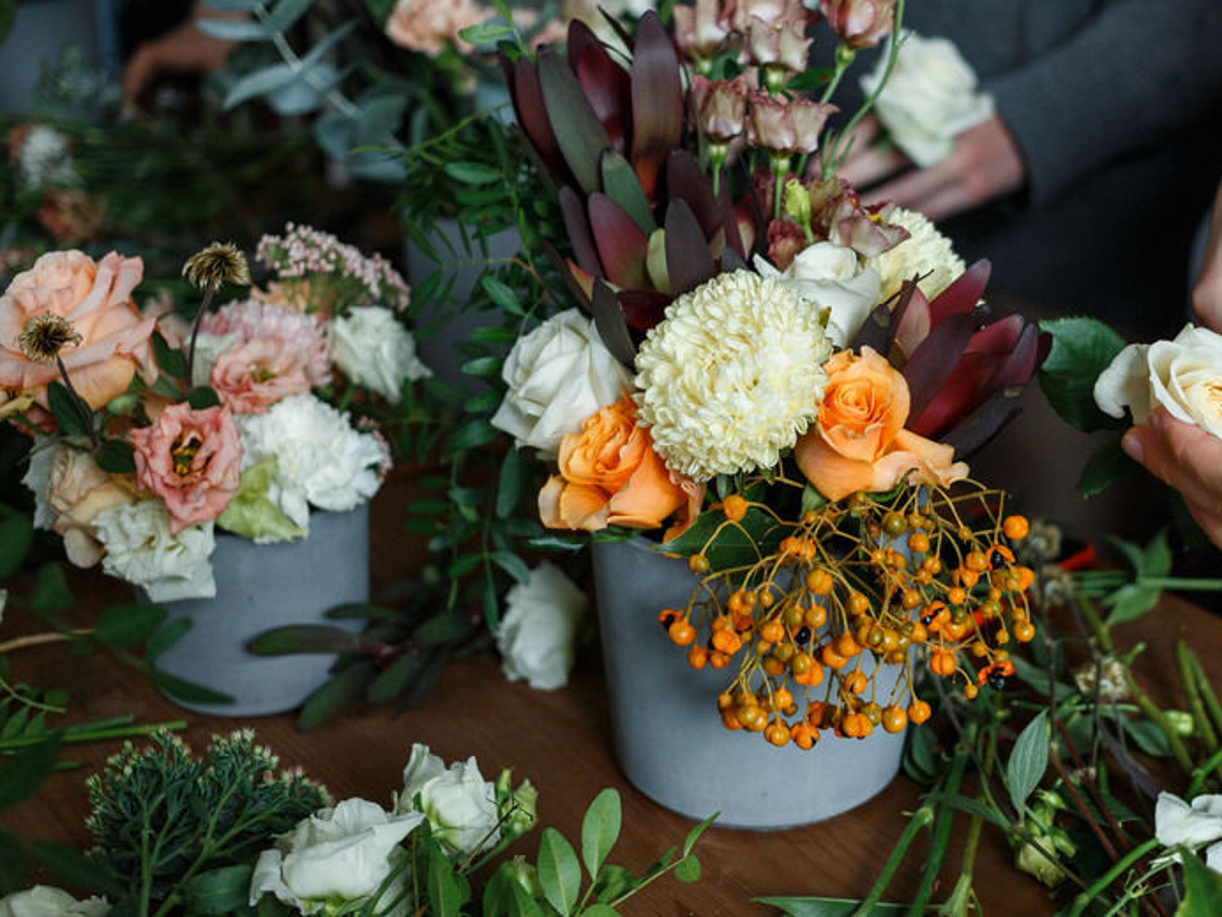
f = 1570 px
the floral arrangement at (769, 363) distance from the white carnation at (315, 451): 11.8 in
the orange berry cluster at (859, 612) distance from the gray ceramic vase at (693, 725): 6.0 in
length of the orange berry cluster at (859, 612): 6.3 in
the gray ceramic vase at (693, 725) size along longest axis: 6.6 in
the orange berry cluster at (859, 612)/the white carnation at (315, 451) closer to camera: the orange berry cluster
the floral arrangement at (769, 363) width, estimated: 9.9 in
